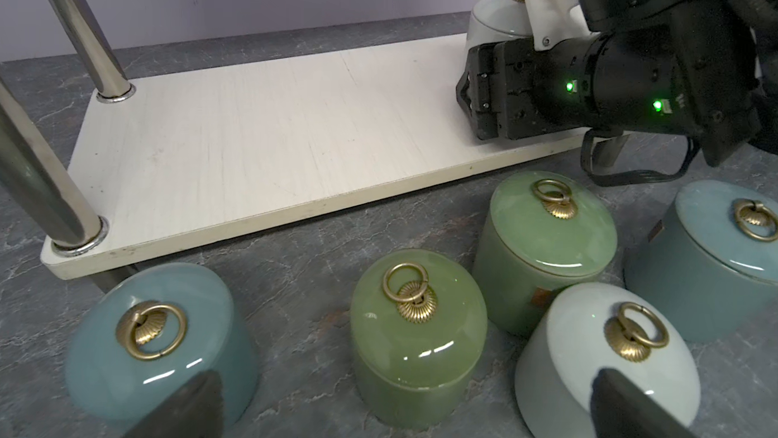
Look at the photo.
Looking at the pale blue tea canister at (x=164, y=328) and the green canister at (x=417, y=314), the one closer to the robot's fingers is the green canister.
